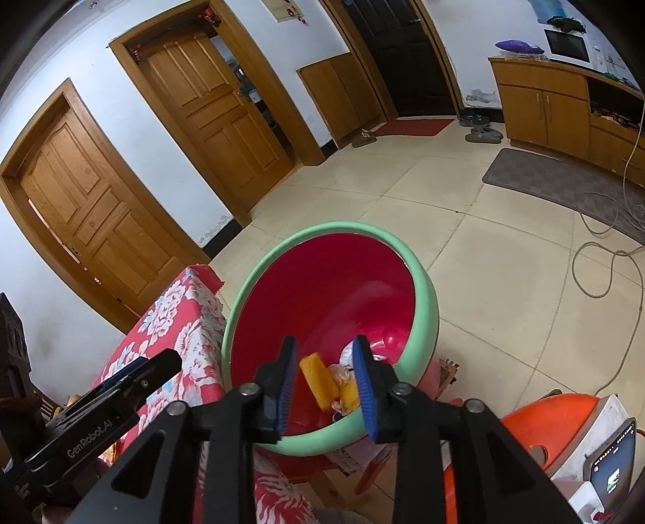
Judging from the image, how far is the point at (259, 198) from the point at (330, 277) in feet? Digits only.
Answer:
6.8
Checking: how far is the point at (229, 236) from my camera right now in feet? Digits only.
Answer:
6.0
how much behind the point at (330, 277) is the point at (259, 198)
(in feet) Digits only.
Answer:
6.0
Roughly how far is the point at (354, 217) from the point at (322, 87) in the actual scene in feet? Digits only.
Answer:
4.8
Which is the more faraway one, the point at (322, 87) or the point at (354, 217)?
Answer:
point at (322, 87)
